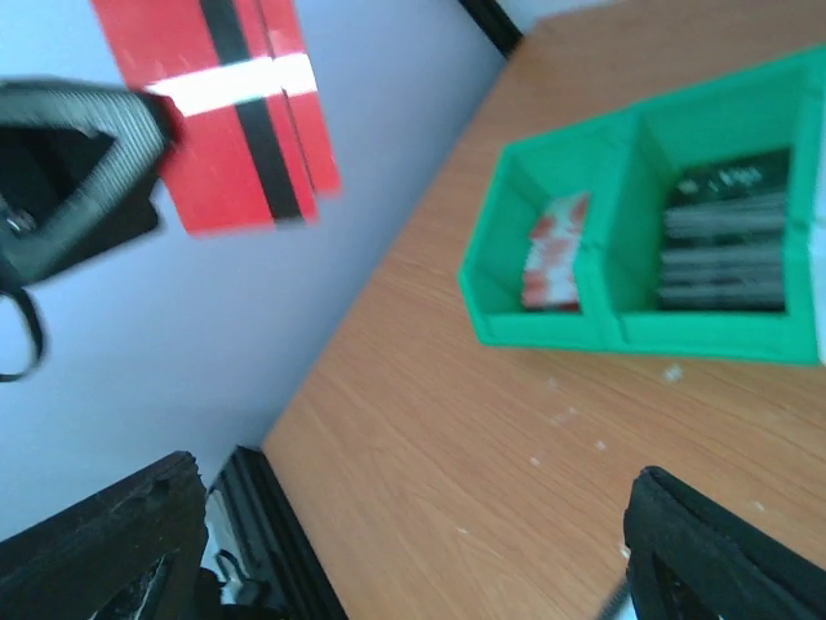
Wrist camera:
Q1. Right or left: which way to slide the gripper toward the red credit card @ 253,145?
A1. That's left.

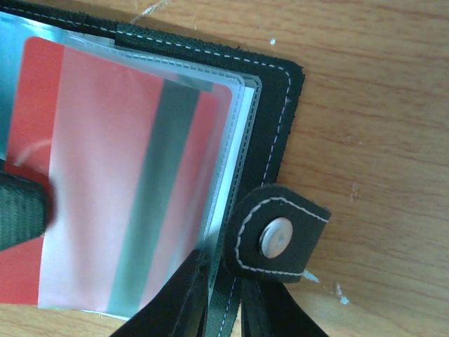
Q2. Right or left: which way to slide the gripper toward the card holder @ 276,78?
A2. That's right.

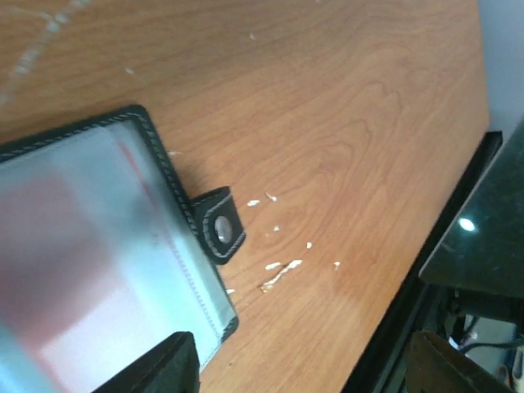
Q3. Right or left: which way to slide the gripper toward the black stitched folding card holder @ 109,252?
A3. That's left.

